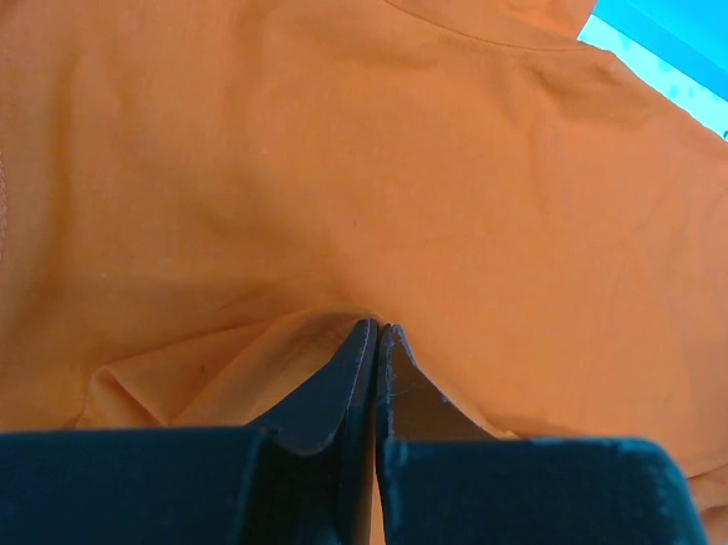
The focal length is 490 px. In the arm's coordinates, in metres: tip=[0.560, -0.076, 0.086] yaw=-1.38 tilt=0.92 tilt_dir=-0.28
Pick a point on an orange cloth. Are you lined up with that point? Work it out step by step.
Orange cloth: at (266, 147)
Spot straight below the gripper: (303, 299)
Error right in the picture ~ -0.015 m
Error up in the picture ~ 0.063 m
Picture right, in the arm's axes = (cos(yaw), sin(yaw)) = (cos(-1.38), sin(-1.38)) = (0.190, -0.982)
Picture up, in the arm's axes = (-sin(yaw), cos(yaw)) = (0.982, 0.190)
Move = error right * picture right + error up * picture up = -0.015 * (0.190, -0.982) + 0.063 * (0.982, 0.190) = (0.059, 0.027) m
Goal = tip + move = (0.560, -0.076) + (0.059, 0.027) = (0.619, -0.049) m
Length of the move = sqrt(0.059**2 + 0.027**2) = 0.065 m
Lined up (within 0.02 m)? 0.065 >= 0.02, so no
